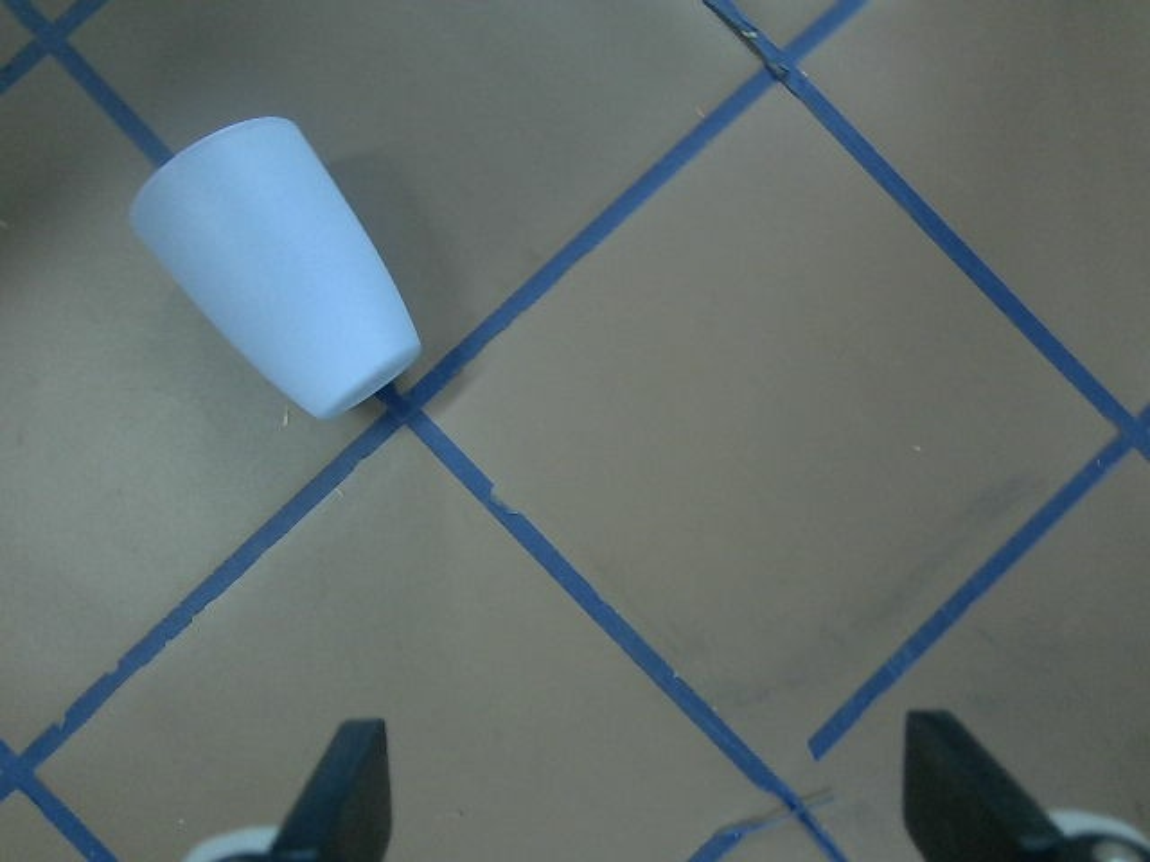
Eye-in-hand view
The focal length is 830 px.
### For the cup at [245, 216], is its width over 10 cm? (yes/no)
no

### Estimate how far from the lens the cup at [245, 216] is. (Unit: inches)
About 12.5 in.

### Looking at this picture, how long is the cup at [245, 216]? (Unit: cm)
I'd say 11.2 cm.

